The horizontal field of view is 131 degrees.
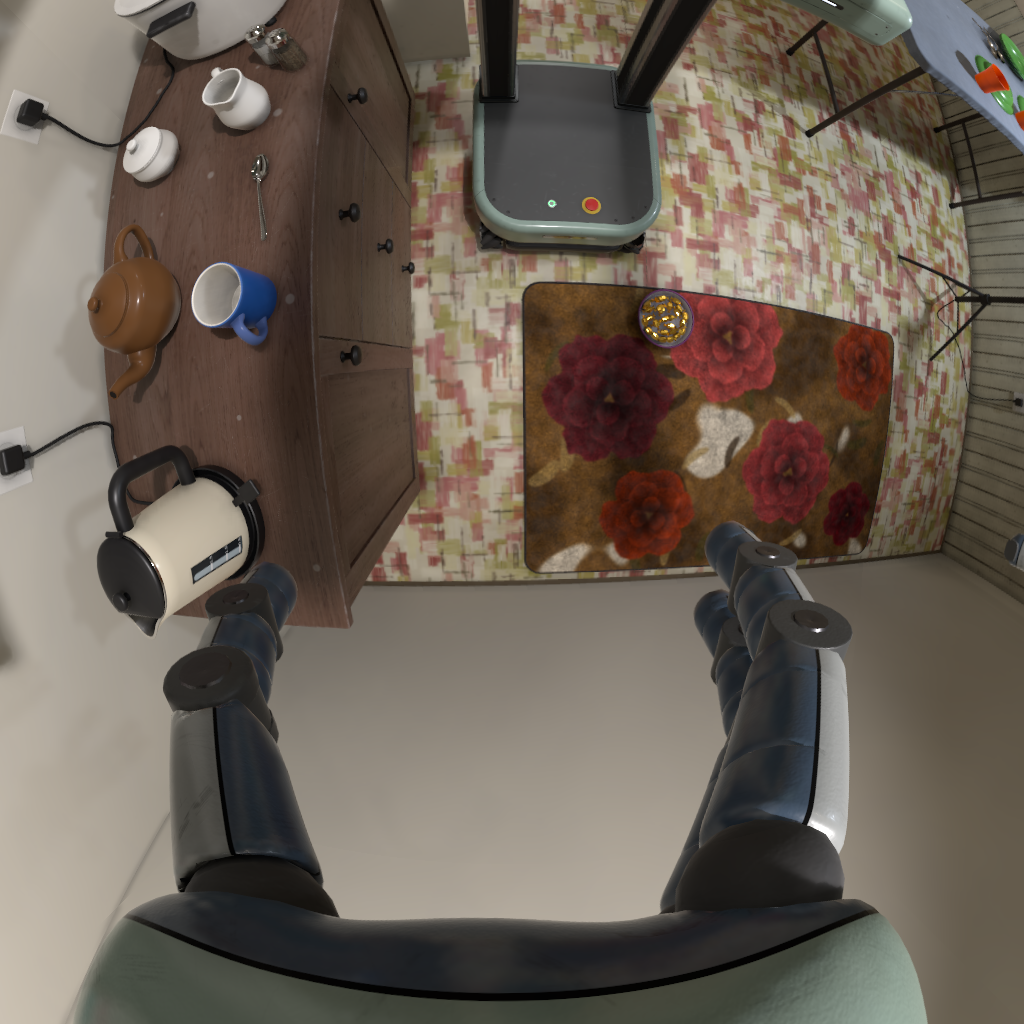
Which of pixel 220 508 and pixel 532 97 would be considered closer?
pixel 220 508

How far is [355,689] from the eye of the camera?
0.999 metres

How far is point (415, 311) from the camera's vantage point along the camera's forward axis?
122.9cm

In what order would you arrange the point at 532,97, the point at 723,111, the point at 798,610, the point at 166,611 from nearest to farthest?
1. the point at 798,610
2. the point at 166,611
3. the point at 532,97
4. the point at 723,111

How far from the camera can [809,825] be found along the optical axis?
0.032m

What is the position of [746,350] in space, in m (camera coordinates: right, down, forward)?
(0.767, -0.528, 1.265)

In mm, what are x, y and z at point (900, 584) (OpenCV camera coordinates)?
(1584, 296, 1330)

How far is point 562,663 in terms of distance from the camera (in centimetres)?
111.0

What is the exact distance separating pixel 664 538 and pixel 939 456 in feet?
4.903

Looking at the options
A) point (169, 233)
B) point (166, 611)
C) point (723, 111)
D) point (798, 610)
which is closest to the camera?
point (798, 610)

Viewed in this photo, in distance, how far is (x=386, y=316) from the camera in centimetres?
90.5

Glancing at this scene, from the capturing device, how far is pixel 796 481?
1.412 meters

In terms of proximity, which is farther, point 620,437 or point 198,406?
point 620,437

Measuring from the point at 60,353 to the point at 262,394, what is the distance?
0.380 meters

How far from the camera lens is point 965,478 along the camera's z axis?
1.378 meters

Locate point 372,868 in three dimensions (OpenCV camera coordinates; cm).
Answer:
(-23.0, 58.7, 55.0)

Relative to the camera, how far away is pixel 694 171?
3.526 feet

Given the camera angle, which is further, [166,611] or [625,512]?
[625,512]

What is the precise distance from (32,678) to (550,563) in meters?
1.409

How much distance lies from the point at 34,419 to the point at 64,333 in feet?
0.478

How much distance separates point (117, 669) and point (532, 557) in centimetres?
121.9

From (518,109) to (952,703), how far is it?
1.933m

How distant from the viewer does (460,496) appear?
1.418 m
